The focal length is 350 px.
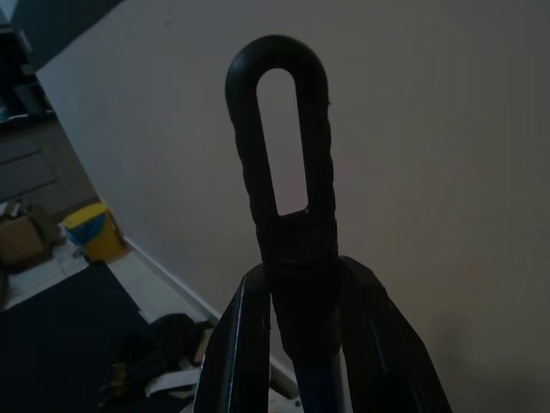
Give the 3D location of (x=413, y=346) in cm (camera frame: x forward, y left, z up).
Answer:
(7.2, -2.9, -3.0)

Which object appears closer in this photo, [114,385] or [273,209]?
[273,209]

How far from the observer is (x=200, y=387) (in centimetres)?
6.6

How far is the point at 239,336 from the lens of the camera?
0.07m

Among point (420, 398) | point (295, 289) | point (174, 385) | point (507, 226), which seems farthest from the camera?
point (174, 385)

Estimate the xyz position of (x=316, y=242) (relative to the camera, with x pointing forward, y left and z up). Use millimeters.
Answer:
(88, -10, -11)

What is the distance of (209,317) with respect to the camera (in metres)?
0.82

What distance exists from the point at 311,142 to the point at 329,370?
0.241 ft

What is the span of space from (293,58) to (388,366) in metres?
0.07

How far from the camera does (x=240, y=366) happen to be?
0.07 meters

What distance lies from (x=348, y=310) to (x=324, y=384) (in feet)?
0.14

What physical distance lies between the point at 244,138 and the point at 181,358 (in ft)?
2.62

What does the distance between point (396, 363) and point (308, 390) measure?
57mm

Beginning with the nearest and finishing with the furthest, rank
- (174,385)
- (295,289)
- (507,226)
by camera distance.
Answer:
(295,289) → (507,226) → (174,385)

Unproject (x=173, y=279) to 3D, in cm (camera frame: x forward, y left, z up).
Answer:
(91.5, 26.9, -20.9)

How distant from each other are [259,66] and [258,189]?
2.7 centimetres

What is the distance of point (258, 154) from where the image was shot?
0.261 ft

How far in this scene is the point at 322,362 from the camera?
106 millimetres

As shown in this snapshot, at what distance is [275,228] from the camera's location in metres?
0.09

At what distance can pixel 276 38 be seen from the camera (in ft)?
0.24

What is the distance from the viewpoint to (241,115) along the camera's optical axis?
0.250ft

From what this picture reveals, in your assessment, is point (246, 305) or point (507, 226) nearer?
point (246, 305)
